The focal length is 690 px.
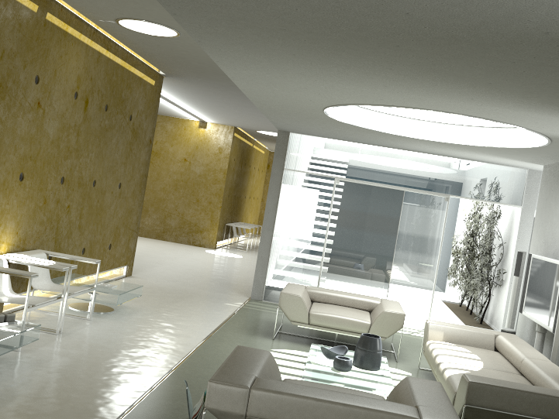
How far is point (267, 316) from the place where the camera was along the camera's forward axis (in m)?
9.56

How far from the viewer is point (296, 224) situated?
10799mm

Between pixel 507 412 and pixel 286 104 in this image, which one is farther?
pixel 286 104

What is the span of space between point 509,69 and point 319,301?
501 cm

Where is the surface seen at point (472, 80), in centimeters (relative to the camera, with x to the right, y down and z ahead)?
(135, -91, 479)

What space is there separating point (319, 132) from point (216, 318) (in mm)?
3155

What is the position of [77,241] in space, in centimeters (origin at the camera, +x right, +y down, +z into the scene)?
(-256, 40, 881)

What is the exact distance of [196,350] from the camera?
275 inches

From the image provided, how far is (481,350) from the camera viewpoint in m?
7.14

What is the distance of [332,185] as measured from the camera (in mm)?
10742

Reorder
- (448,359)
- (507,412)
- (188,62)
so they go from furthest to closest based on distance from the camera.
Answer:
1. (188,62)
2. (448,359)
3. (507,412)

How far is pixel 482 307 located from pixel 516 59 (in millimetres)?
8337

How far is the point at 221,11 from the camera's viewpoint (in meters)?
4.04

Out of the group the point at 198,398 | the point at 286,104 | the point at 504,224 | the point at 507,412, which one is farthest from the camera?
the point at 504,224

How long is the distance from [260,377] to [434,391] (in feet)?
3.83

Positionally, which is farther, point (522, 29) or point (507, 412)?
point (507, 412)

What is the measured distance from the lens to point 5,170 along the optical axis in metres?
6.70

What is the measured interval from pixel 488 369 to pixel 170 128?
44.3ft

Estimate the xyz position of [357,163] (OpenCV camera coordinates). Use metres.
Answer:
(1.22, -0.71, 10.70)

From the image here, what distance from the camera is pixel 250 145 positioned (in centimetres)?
2120

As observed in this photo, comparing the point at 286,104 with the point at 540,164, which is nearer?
the point at 286,104

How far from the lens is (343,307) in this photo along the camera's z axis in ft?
28.4

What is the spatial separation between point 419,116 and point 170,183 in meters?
10.7
